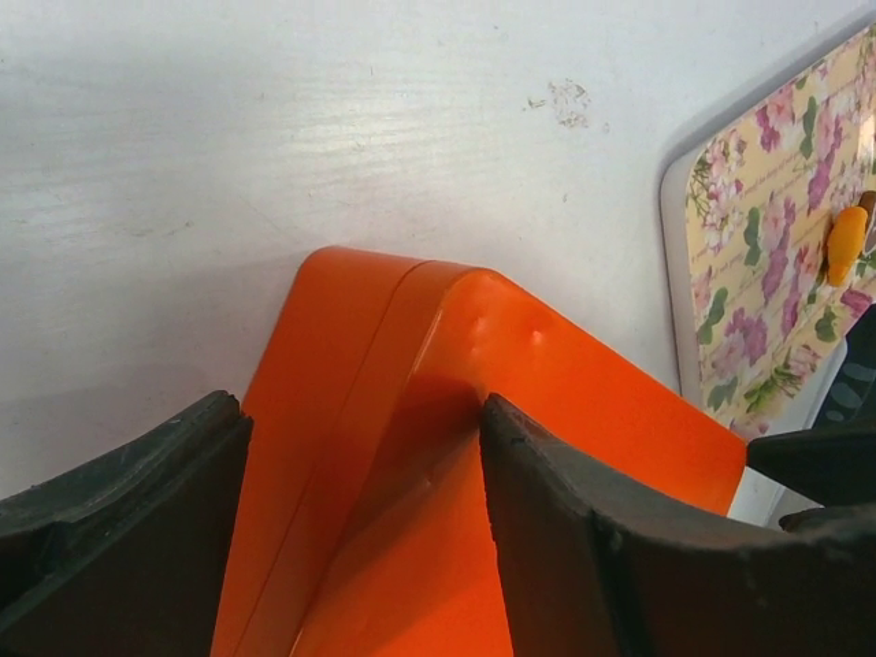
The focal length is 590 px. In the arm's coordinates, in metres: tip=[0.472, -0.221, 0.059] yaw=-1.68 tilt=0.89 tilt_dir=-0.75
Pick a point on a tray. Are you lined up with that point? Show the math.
Tray: pixel (787, 207)
Going straight down, the gripper lands at: (356, 403)
Error right in the picture ≈ 0.353 m
Error up in the picture ≈ 0.050 m
Picture right, in the arm's axes = (cos(yaw), sin(yaw)) = (cos(-1.68), sin(-1.68)) = (-0.109, -0.994)
Picture up, in the arm's axes = (-sin(yaw), cos(yaw)) = (0.994, -0.109)
Move = error right * picture right + error up * picture up = 0.353 * (-0.109, -0.994) + 0.050 * (0.994, -0.109) = (0.011, -0.356) m
New position = tip + move = (0.472, -0.221) + (0.011, -0.356) = (0.483, -0.577) m
Length of the move = sqrt(0.011^2 + (-0.356)^2) = 0.356 m
Lined up (within 0.02 m)? 0.356 >= 0.02, so no
